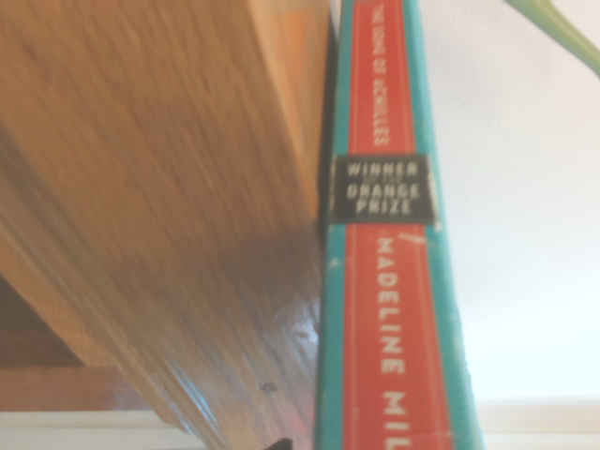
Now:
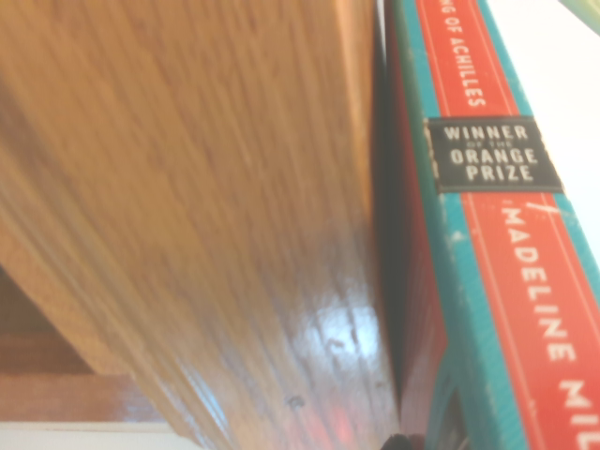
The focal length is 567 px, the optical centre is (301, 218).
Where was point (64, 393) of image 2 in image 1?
[56, 384]
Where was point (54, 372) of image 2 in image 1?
[47, 365]
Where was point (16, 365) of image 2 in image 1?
[11, 359]
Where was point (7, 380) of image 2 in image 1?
[3, 373]
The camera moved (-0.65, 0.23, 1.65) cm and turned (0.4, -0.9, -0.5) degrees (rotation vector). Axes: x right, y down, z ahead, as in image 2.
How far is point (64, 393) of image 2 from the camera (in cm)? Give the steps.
Same point in image 1: (56, 384)
Lens distortion: small
With the camera's turn undone = (56, 384) rotated by (-0.4, 0.9, 0.5) degrees = (65, 385)
Parallax in y = 385 - 393 = -8 px, too small to triangulate
Estimated depth ~ 19.9 cm
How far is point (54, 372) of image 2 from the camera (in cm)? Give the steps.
Same point in image 1: (47, 365)
Lens distortion: small
With the camera's turn undone = (47, 365) rotated by (-0.4, 0.9, 0.5) degrees = (56, 366)
Parallax in y = 366 - 372 = -6 px, too small to triangulate
Estimated depth ~ 19.1 cm
